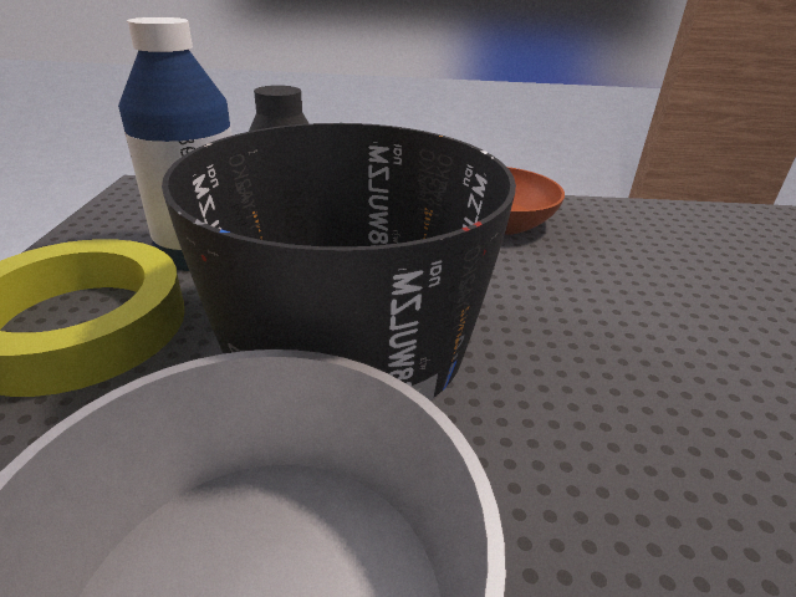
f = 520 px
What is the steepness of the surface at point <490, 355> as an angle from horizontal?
about 0°
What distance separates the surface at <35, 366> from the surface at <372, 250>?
about 16.7 cm
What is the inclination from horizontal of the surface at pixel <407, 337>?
about 82°
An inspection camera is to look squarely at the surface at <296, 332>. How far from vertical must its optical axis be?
about 83°
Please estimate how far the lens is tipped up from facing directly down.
about 56°
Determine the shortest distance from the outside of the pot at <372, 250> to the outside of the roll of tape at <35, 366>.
about 2.5 cm
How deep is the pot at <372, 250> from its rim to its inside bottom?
about 8.4 cm
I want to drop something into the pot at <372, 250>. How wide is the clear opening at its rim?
about 14.4 cm
